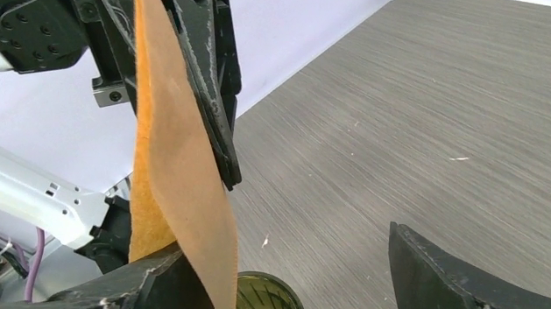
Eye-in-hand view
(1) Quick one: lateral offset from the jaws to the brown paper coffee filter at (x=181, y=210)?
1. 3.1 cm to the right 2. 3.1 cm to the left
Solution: 2.
